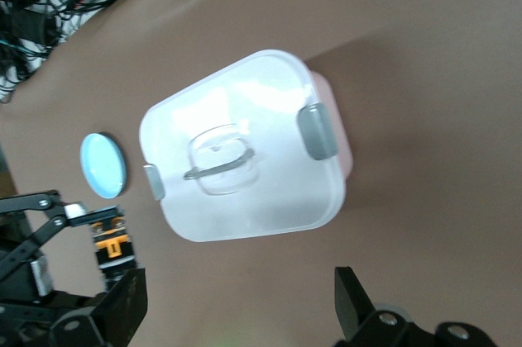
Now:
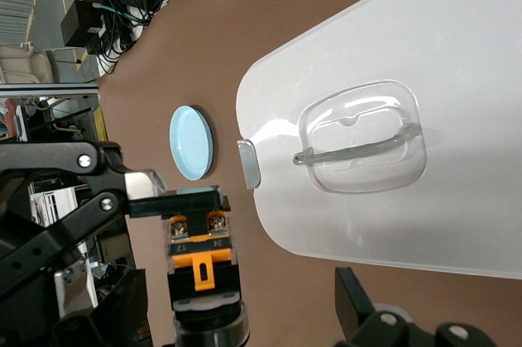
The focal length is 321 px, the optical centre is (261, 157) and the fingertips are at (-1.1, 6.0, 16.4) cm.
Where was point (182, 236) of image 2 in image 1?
[100, 232]
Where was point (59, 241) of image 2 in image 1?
[34, 244]
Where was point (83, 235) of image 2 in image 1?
[47, 239]
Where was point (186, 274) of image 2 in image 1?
[105, 251]
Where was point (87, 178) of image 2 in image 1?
[44, 211]
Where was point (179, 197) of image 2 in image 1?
[96, 213]
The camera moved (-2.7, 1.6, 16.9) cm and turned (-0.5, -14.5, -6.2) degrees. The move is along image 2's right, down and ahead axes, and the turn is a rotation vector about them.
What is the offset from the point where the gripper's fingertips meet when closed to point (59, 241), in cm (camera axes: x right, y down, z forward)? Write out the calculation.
Same point in image 1: (34, 244)
Lens distortion: small
Without the rotation = (34, 244) rotated by (0.5, 14.5, 6.2) degrees = (133, 212)
Shift in x = 133 − 59 = 74 px
Pixels from centre = 133 − 261 = -128 px
Depth = (focal length × move right − pixels from centre × move ahead) / shift = (321 × (-2.7) − (-128) × 16.9) / 74 = (-866.7 − (-2163.2)) / 74 = 1296.5 / 74 = 17.5 cm
Right of the camera ≈ -11.2 cm
Down from the camera ≈ 4.6 cm
From the fingertips = (right, down, depth) − fingertips = (-11.2, 4.6, 17.5) − (-1.1, 6.0, 16.4) = (-10.1, -1.4, 1.1) cm
Would the fingertips close on that exact spot? no
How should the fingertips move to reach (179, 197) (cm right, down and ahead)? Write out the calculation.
Same point in image 1: (96, 213)
Lens distortion: too large to triangulate
Depth ≈ 17.4 cm
Right of the camera = (x − centre x) × depth / focal length = (179 − 261) × 17.4 / 321 = -4.4 cm
Down from the camera = (y − centre y) × depth / focal length = (197 − 157) × 17.4 / 321 = 2.2 cm
From the fingertips = (right, down, depth) − fingertips = (-4.4, 2.2, 17.4) − (-1.1, 6.0, 16.4) = (-3.3, -3.8, 1.0) cm
Would the fingertips close on that exact spot? no
